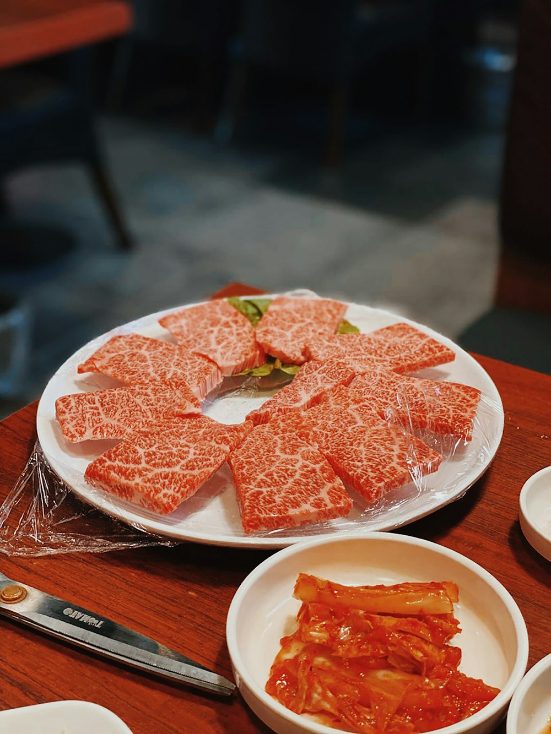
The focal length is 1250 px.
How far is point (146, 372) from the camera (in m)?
0.811
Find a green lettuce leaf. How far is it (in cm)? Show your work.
Position in the image: (250, 306)
Endpoints: (228, 302), (265, 310)
Size in the image = √((265 − 228)² + (310 − 302)²) = 38 px
Physical size ≈ 2.8 cm
Depth = focal length × physical size / size in the image = 1250 × 2.8 / 38 = 92.1 cm
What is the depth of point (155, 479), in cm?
71.6
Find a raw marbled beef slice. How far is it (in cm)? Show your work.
Position in the image: (165, 461)
Endpoints: (93, 486), (250, 427)
Size in the image = √((250 − 93)² + (486 − 427)²) = 168 px
Physical size ≈ 9.8 cm
Depth = focal length × physical size / size in the image = 1250 × 9.8 / 168 = 72.9 cm
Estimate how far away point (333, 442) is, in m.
0.749
